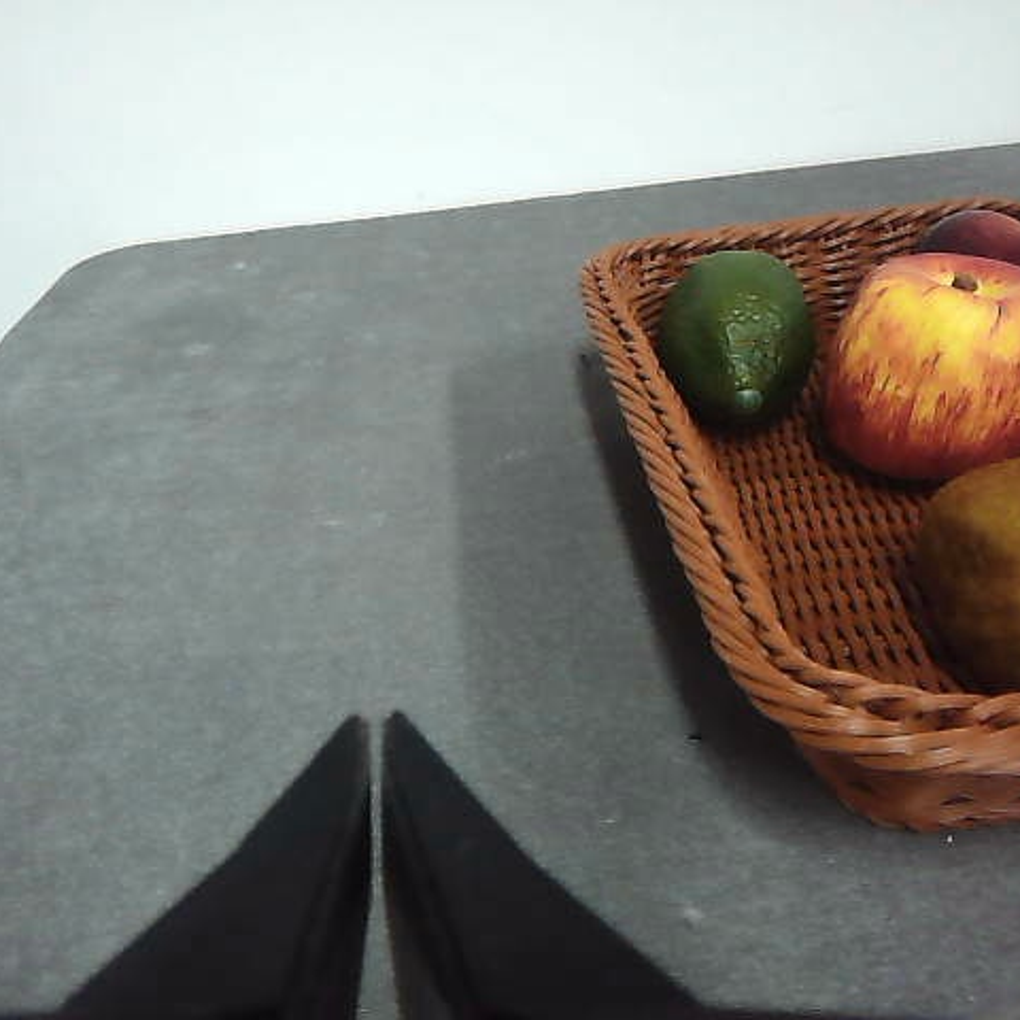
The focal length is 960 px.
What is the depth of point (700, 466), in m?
0.272
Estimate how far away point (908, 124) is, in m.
0.668
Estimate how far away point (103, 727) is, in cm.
30.0
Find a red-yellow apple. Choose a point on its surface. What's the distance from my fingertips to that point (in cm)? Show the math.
Where the fingertips would meet: pixel (385, 742), depth: about 12.3 cm
Red-yellow apple: pixel (936, 362), depth: about 29.5 cm
Forward = object depth - fingertip depth = 29.5 - 12.3 = 17.2 cm
Right of the fingertips: about 16.9 cm
Down from the fingertips: about -7.5 cm
Distance = sqrt(forward^2 + right^2 + down^2) = sqrt(17.2^2 + 16.9^2 + (-7.5)^2) = 25.3 cm
